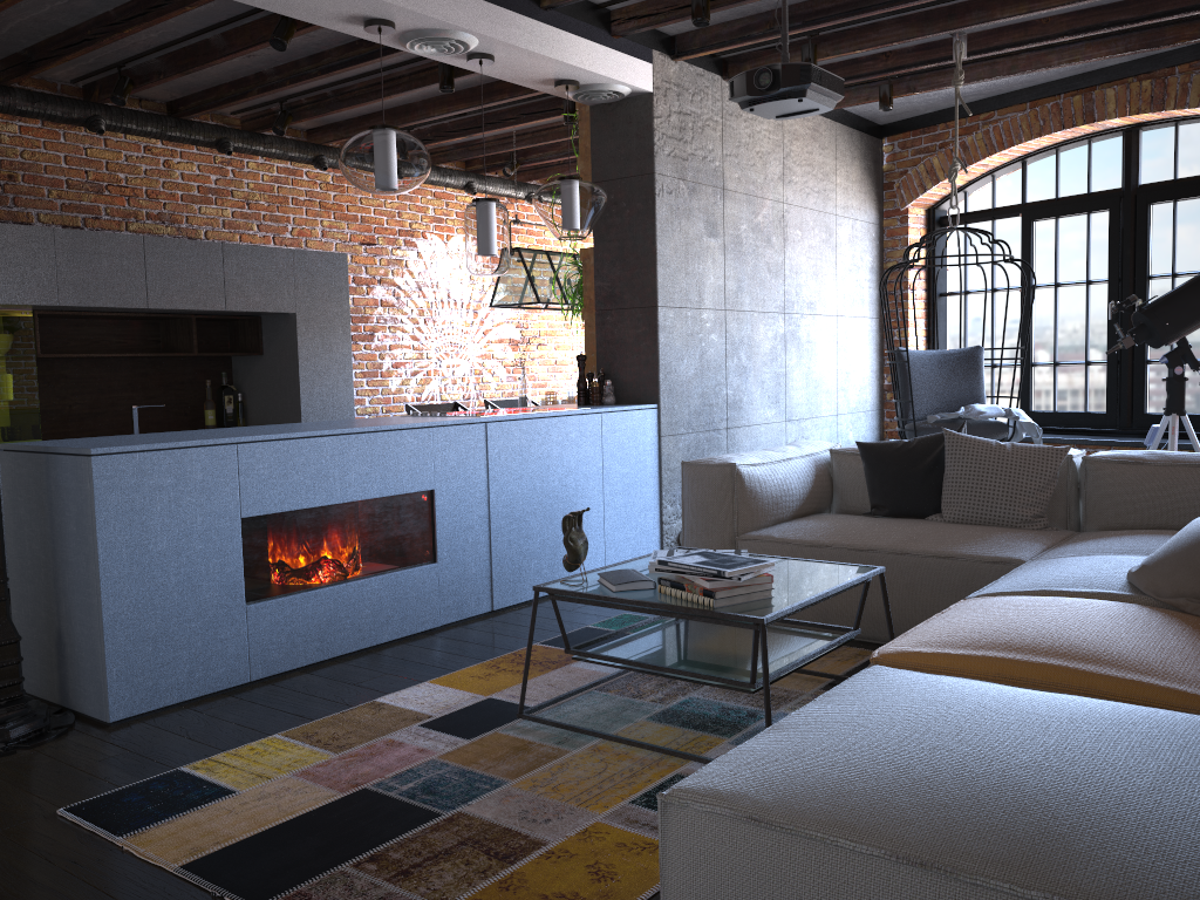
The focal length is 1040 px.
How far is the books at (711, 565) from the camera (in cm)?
284.8
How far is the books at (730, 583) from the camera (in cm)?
286.0
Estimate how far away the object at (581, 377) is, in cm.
548.9
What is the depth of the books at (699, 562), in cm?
327.0
